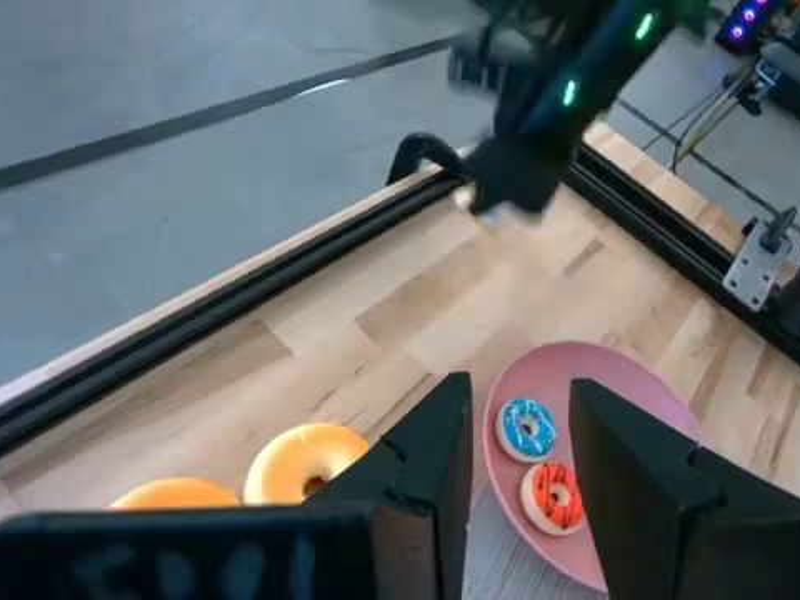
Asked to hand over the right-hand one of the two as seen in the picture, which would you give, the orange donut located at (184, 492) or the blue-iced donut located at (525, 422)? the blue-iced donut
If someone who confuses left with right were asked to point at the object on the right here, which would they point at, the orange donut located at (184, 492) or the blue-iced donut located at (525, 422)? the orange donut
